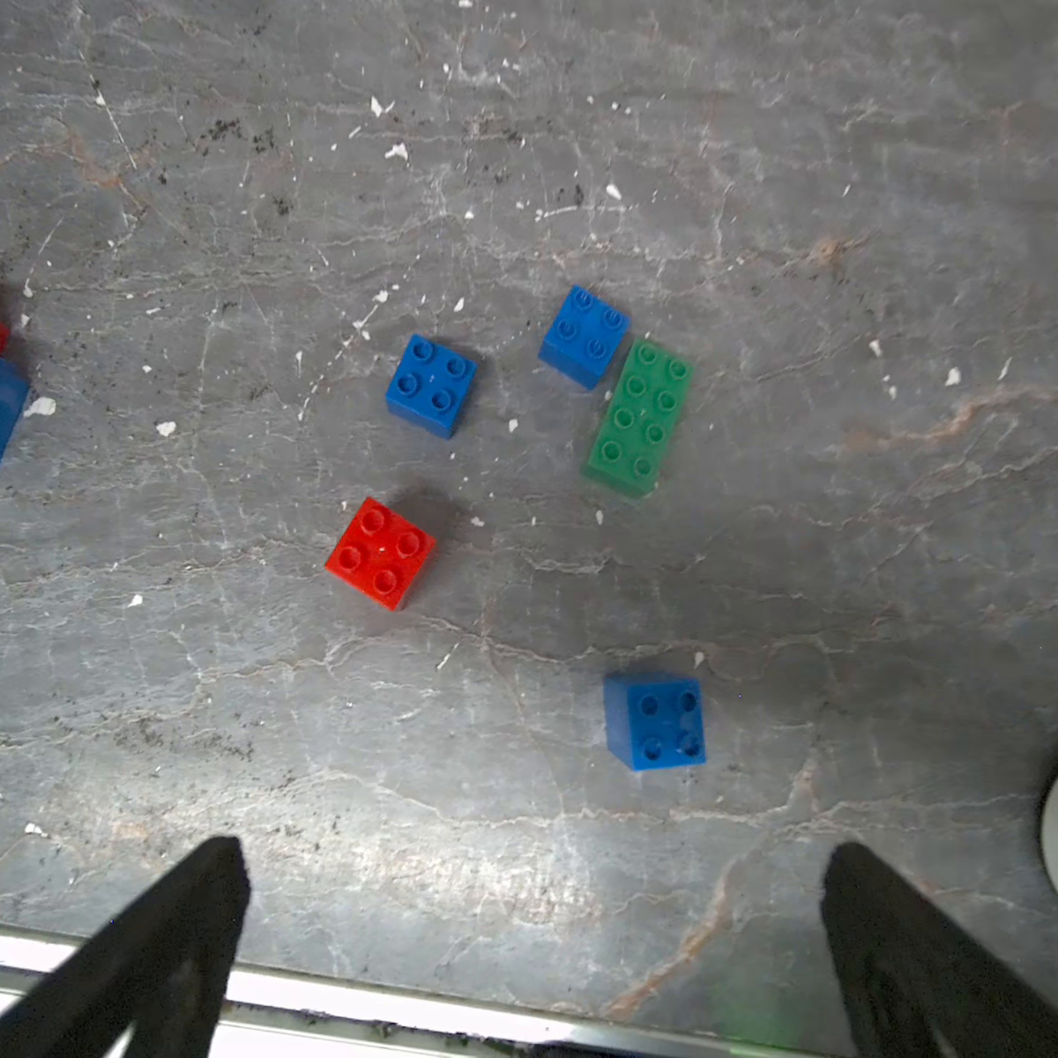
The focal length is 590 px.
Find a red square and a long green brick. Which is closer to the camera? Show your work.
Red square: pixel (383, 548), depth: about 23.7 cm
Long green brick: pixel (647, 402), depth: about 28.1 cm
Comparison: 23.7 < 28.1
Answer: red square
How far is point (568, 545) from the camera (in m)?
0.28
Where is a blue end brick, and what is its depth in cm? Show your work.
Position in the image: (435, 372)
Opposite edges: (415, 422), (448, 349)
Apparent size = sqrt((448 - 415)^2 + (422 - 349)^2) = 80 px
True size: about 3.5 cm
Depth = focal length * true size / apparent size = 590 * 3.5 / 80 = 25.8 cm
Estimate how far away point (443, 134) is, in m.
0.30
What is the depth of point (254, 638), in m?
0.26
